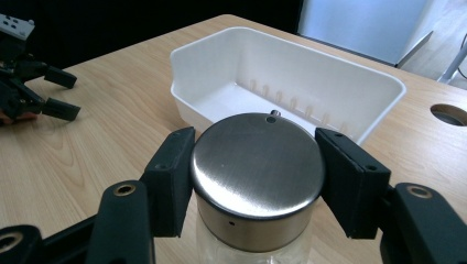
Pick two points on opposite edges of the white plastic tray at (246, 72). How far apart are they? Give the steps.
Physical size ≈ 25.0 cm
Edge pixels: (172, 75), (403, 93)
Size in pixels = √((403 − 172)² + (93 − 75)²) = 232 px
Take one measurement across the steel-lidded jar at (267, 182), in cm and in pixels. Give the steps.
Physical size ≈ 3.9 cm
Edge pixels: (194, 182), (323, 182)
Size in pixels = 323 − 194 = 129 px
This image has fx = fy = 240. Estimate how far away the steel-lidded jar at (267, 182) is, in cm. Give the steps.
Depth = focal length × physical size ÷ size in pixels = 240 × 3.9 ÷ 129 = 7.3 cm
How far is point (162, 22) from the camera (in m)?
1.253
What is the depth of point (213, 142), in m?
0.084
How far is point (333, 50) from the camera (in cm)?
48.8
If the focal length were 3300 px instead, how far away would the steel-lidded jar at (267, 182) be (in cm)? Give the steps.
Depth = focal length × physical size ÷ size in pixels = 3300 × 3.9 ÷ 129 = 99.8 cm
